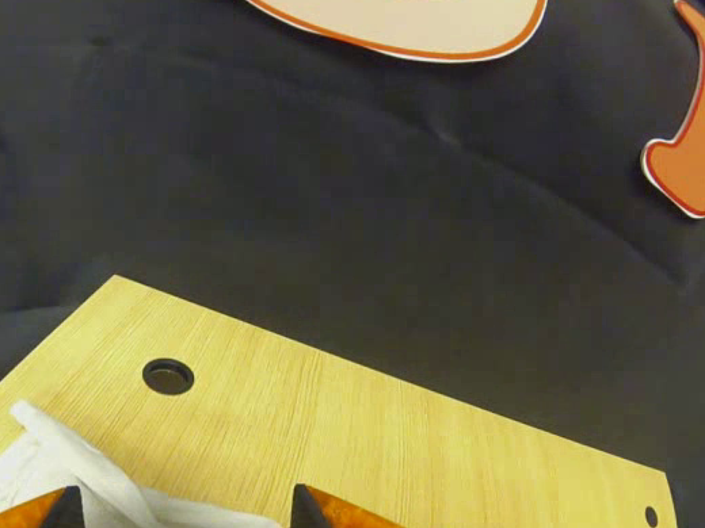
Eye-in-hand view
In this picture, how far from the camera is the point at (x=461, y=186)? 41.4 cm
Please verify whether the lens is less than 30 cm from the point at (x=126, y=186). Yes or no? no
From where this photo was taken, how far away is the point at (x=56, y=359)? 38.1 cm
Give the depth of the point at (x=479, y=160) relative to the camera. 39.7 cm
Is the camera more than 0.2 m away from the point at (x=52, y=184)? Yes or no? yes
